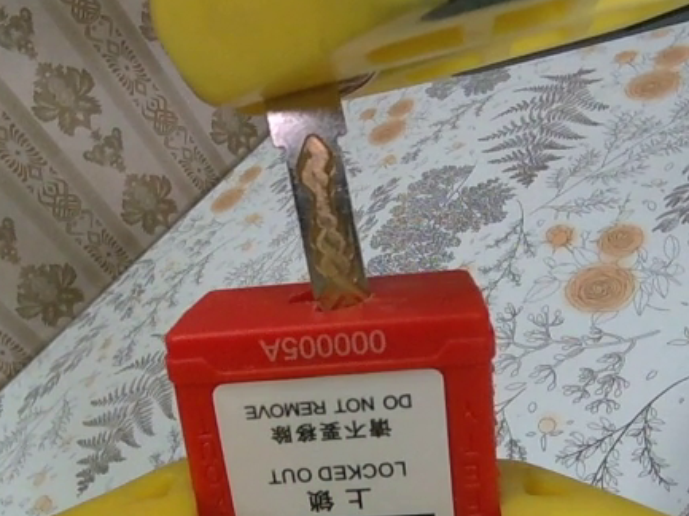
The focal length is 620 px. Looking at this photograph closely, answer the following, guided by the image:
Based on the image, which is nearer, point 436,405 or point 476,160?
point 436,405

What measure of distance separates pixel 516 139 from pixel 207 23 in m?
0.479

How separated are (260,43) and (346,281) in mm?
30

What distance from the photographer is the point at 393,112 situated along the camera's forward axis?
25.31 inches

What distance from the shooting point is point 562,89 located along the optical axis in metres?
0.540

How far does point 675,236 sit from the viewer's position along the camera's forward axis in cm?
37.3

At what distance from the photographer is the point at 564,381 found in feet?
1.098

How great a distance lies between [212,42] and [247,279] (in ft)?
1.545

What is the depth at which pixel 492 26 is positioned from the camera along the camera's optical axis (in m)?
0.061

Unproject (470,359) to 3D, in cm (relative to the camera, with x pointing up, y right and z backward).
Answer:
(-1.2, 1.4, -7.1)

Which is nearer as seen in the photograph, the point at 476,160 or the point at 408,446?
the point at 408,446

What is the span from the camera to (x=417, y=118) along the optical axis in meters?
0.610

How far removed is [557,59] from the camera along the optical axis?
1.908 feet

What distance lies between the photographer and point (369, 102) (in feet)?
2.239

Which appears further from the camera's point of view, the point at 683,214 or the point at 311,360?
the point at 683,214

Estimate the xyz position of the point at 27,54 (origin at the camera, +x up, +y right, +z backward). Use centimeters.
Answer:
(19.0, -29.6, -57.6)

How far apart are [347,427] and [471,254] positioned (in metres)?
0.376

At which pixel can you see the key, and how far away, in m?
(328, 225), 0.077 m
